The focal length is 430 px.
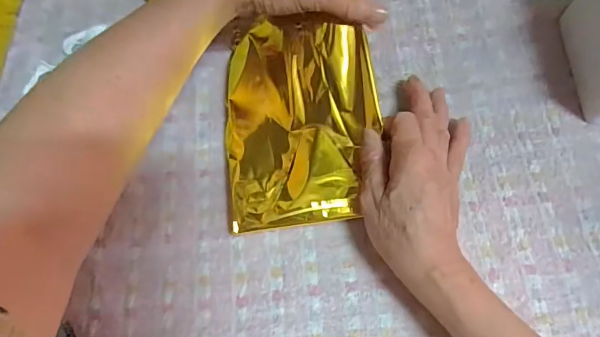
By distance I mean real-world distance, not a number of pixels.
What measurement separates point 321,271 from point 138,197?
0.569ft

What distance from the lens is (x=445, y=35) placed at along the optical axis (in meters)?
0.42

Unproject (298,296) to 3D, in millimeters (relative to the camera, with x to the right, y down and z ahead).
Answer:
(-2, 103, 341)

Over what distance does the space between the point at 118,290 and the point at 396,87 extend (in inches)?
11.93

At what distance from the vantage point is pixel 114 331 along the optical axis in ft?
1.09

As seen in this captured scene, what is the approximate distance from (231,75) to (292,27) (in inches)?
2.84

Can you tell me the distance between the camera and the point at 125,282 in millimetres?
350

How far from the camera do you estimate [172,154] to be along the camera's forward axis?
0.39 metres

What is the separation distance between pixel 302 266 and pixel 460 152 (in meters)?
0.16

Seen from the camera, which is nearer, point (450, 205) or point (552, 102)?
point (450, 205)

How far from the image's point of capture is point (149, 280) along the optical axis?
0.35 meters

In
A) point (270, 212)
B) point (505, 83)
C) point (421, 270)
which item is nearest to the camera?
point (421, 270)

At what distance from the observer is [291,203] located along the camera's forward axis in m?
0.36

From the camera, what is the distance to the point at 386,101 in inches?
15.81

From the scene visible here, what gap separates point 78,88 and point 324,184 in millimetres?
200

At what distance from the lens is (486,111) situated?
38.9 cm

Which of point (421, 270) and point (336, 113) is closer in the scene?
point (421, 270)

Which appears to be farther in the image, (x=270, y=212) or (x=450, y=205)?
(x=270, y=212)

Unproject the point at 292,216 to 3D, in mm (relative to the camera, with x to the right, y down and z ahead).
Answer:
(-7, 40, 354)

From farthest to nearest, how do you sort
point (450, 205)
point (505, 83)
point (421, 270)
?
point (505, 83)
point (450, 205)
point (421, 270)

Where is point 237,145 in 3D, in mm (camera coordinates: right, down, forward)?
(-55, -20, 378)

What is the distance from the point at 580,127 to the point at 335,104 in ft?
0.72

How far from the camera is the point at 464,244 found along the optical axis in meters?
0.35
